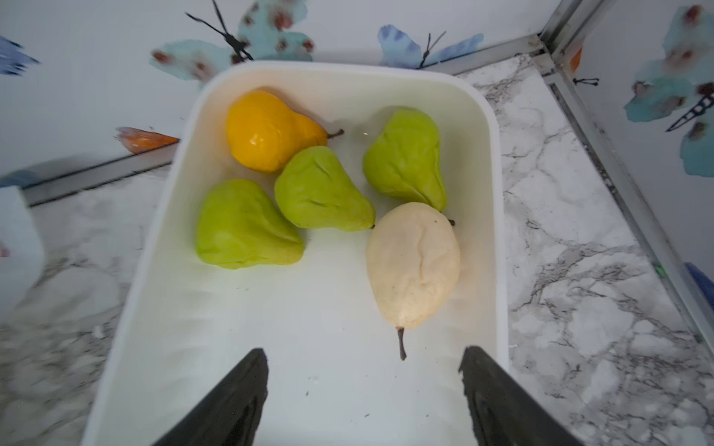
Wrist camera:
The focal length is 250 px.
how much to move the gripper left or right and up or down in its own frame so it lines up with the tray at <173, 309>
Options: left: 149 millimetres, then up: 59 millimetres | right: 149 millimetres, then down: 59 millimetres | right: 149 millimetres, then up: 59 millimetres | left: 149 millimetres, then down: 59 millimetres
left: 149 millimetres, then down: 59 millimetres
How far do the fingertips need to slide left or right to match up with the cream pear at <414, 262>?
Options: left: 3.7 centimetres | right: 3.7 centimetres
right: 3.7 centimetres
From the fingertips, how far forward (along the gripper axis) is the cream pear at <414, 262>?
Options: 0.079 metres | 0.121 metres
0.079 metres
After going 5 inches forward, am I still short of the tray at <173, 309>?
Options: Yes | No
No
